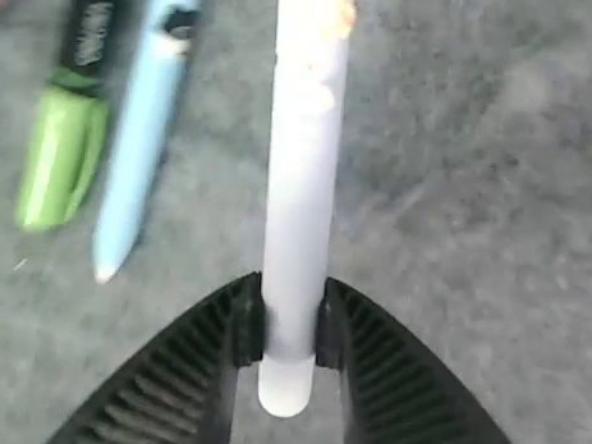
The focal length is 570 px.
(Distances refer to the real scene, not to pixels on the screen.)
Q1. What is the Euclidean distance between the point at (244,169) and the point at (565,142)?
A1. 89 millimeters

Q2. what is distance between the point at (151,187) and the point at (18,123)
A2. 39 millimeters

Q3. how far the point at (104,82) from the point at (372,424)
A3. 114 millimeters

